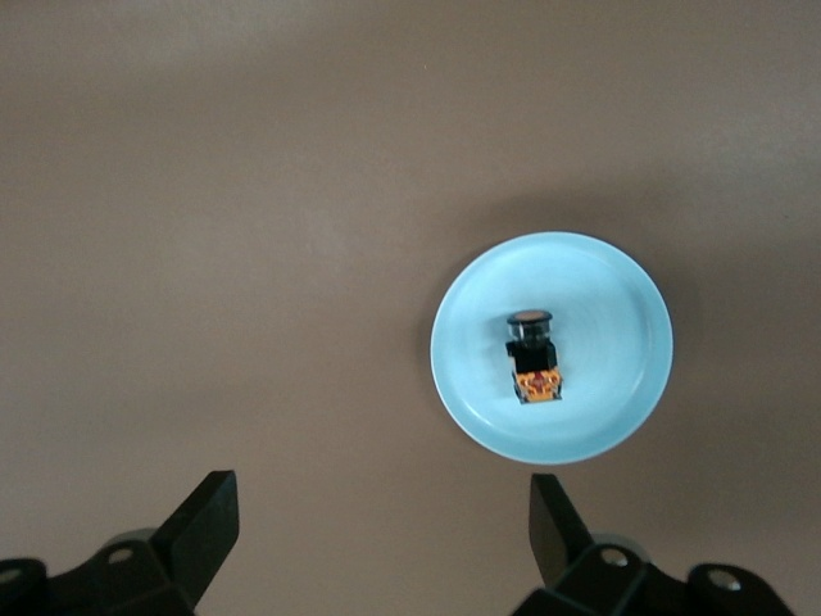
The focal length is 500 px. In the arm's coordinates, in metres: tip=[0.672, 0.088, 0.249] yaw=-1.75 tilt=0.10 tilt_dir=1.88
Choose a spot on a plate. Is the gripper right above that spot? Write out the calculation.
Plate: at (615, 384)
Going straight down, the gripper lands at: (430, 346)
Offset right in the image ≈ 0.149 m
Offset up in the image ≈ -0.030 m
Image right, in the arm's axes = (cos(yaw), sin(yaw)) = (cos(-1.75), sin(-1.75)) = (-0.178, -0.984)
Image up, in the arm's axes = (-sin(yaw), cos(yaw)) = (0.984, -0.178)
Move = offset right × image right + offset up × image up = 0.149 × (-0.178, -0.984) + (-0.030) × (0.984, -0.178) = (-0.056, -0.141) m
Goal = tip + move = (0.672, 0.088) + (-0.056, -0.141) = (0.616, -0.053) m
Distance to move = √((-0.056)² + (-0.141)²) = 0.152 m
Lined up (within 0.02 m)? 0.152 ≥ 0.02, so no
